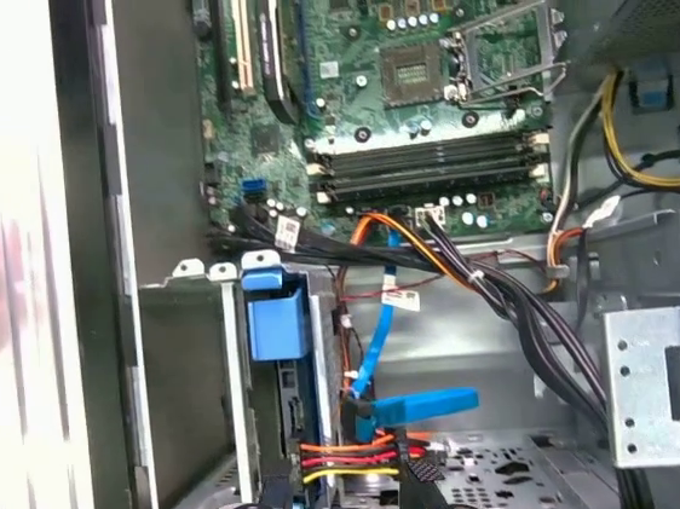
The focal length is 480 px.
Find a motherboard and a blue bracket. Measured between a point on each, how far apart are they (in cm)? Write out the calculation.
Motherboard: at (349, 108), depth ≈ 34.6 cm
Blue bracket: at (439, 399), depth ≈ 22.4 cm
Gap across the image ≈ 18.7 cm
Depth gap = 34.6 − 22.4 = 12.2 cm
Straight-line distance = √(gap across the image² + depth gap²) = √(18.7² + 12.2²) = 22.3 cm
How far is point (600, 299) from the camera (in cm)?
26.3
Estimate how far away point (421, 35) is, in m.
0.336
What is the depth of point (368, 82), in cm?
34.4
